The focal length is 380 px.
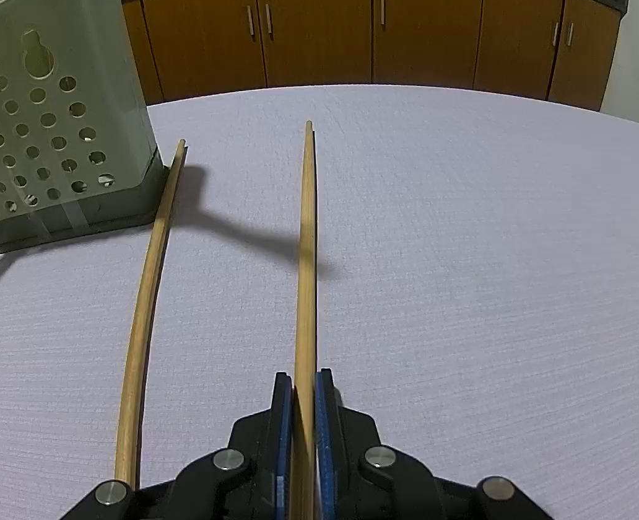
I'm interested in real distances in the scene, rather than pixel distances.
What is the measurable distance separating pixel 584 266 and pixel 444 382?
11.2 centimetres

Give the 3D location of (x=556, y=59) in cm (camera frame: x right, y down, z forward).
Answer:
(101.4, -87.7, 123.6)

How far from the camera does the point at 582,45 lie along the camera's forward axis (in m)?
1.18

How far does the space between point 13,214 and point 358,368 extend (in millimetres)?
219

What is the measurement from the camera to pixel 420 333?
0.14 meters

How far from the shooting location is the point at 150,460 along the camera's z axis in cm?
11.0

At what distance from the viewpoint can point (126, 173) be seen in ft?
0.59

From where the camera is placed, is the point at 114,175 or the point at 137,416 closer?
the point at 137,416

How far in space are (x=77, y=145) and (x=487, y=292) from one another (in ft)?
0.69

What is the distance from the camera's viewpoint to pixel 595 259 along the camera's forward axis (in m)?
0.17

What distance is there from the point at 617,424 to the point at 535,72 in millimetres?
1671

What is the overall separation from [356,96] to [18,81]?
0.26m

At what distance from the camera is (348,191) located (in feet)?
0.69

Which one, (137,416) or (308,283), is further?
(308,283)

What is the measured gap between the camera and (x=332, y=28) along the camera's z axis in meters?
1.15

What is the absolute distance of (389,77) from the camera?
1.30 meters

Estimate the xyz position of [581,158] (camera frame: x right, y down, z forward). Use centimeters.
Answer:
(21.3, -8.7, 25.0)

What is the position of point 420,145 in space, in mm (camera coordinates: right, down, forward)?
(69, -78, 248)

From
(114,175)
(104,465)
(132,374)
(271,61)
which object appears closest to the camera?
(104,465)

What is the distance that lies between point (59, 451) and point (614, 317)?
0.833ft

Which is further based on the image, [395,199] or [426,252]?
[395,199]

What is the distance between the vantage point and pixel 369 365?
13.6 cm

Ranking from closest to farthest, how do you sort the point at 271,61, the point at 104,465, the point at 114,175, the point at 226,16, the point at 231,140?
the point at 104,465, the point at 114,175, the point at 231,140, the point at 226,16, the point at 271,61
